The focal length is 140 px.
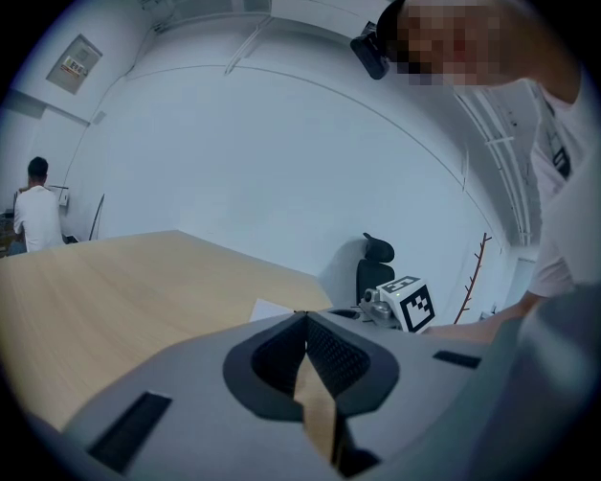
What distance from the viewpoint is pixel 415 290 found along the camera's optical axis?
0.158m

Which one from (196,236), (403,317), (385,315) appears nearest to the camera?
(403,317)

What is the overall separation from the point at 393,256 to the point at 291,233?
71.9cm

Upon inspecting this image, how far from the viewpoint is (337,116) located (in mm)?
812

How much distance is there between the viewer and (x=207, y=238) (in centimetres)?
83.7

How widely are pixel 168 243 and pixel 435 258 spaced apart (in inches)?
78.75

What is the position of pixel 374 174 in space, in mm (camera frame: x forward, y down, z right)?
(898, -464, 521)

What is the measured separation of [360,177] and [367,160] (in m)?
0.146

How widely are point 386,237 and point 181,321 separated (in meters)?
1.171

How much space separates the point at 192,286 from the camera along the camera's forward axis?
0.370 meters

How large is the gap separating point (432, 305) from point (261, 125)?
112.9 cm

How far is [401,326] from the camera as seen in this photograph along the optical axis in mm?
145

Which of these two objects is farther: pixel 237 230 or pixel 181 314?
pixel 237 230

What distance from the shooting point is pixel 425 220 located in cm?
100.0

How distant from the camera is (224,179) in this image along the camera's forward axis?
0.802 meters

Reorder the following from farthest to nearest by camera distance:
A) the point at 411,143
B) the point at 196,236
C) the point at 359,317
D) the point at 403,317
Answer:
the point at 411,143, the point at 196,236, the point at 359,317, the point at 403,317

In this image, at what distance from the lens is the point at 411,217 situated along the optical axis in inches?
38.52

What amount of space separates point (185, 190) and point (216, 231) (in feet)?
1.187

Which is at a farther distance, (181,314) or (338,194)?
(338,194)

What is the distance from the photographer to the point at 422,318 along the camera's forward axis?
14.6cm

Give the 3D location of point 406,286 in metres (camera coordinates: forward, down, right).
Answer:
(0.176, 0.068, 0.153)

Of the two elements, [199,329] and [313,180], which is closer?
[199,329]

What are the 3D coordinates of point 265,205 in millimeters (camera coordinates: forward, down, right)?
(853, -213, -213)
